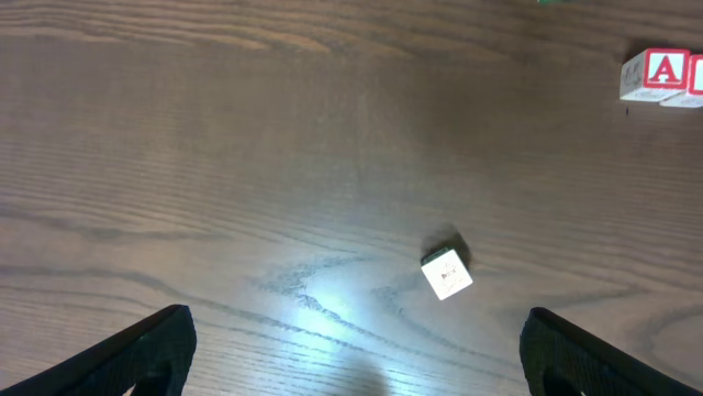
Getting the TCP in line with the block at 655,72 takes 224 mm to the right and 41 mm up.
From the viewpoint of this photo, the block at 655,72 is 262 mm away.
